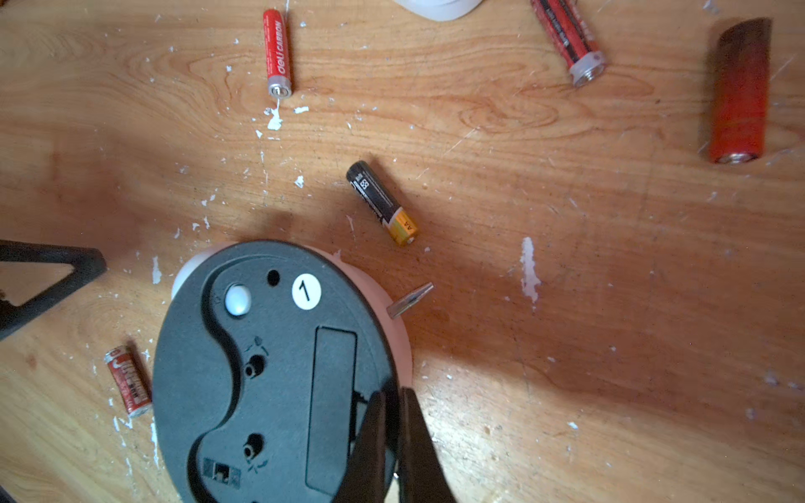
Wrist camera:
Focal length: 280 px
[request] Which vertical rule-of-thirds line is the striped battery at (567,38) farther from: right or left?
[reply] Left.
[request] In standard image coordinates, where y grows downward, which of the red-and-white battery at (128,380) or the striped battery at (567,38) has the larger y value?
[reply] The red-and-white battery.
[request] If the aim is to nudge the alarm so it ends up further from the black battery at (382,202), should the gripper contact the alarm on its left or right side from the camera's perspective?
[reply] Right.
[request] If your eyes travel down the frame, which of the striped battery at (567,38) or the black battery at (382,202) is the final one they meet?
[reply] The black battery.
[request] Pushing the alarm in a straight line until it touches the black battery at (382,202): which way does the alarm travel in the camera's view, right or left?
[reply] Right.
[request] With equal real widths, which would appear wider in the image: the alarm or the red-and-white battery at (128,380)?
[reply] The alarm.
